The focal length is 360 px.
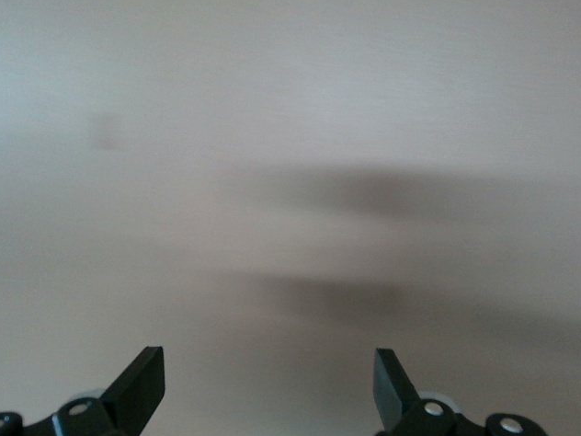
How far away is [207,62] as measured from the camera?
0.864 feet

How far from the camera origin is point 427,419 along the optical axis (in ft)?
0.323

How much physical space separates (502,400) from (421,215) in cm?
15.8

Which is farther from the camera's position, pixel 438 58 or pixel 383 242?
pixel 383 242

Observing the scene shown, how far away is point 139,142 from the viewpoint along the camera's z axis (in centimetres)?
29.3

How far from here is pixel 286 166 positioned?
0.878 feet

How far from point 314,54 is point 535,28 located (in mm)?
134

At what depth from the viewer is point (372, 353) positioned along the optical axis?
0.285m

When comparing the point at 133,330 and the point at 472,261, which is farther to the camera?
the point at 133,330

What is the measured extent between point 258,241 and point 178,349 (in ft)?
0.450

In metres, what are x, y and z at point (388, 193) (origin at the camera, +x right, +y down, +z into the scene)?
(0.070, -0.017, 0.254)

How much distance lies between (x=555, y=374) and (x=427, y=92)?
222 mm

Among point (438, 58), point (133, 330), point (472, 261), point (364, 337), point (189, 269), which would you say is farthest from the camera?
point (133, 330)

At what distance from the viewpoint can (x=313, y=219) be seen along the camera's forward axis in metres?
0.272

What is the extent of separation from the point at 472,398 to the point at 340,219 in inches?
6.87

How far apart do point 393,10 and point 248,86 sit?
109 millimetres

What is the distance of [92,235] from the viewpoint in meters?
0.326

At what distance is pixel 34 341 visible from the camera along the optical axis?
1.226ft

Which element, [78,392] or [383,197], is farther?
[78,392]

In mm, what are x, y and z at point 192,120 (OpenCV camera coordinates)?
(-76, -75, 277)

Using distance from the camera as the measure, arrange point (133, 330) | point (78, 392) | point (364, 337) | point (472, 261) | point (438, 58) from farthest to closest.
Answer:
point (78, 392) > point (133, 330) > point (364, 337) > point (472, 261) > point (438, 58)

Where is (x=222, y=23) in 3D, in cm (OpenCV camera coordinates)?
(-4.9, -13.9, 25.4)

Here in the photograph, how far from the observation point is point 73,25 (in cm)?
28.2
